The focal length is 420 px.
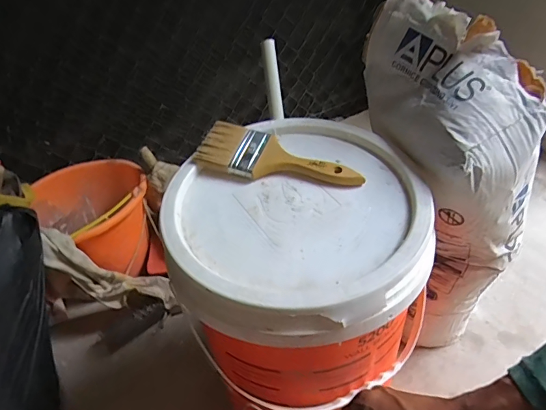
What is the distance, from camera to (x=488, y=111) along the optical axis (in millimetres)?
445

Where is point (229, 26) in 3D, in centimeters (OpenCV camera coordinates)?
(-12.2, -49.7, 116.0)

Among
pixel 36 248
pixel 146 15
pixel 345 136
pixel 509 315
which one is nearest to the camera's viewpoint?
pixel 345 136

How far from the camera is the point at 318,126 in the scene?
1.851 ft

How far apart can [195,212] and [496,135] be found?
1.106ft

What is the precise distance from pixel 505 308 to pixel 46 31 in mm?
1144

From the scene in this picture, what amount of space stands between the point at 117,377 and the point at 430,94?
70.3 centimetres

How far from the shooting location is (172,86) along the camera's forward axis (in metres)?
1.165

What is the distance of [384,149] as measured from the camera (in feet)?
1.712

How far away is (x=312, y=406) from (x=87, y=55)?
950 millimetres

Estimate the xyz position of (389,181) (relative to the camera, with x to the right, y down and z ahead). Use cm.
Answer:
(13.7, -2.8, 49.0)

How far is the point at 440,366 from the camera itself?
28.10 inches

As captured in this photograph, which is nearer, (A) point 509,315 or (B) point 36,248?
(B) point 36,248

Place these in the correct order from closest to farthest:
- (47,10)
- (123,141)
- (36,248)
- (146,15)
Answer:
(36,248) → (47,10) → (146,15) → (123,141)

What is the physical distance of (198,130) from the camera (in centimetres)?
127.3

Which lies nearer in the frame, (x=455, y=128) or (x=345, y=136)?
(x=455, y=128)

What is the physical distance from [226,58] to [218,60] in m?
0.026

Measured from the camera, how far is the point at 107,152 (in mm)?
1169

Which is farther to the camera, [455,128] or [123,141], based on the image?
[123,141]

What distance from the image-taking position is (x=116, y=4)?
994 millimetres

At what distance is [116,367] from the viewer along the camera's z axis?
2.539ft

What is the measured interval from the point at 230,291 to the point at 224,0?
967mm

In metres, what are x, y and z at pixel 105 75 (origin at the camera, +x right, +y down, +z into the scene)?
(-0.430, -0.331, 1.066)
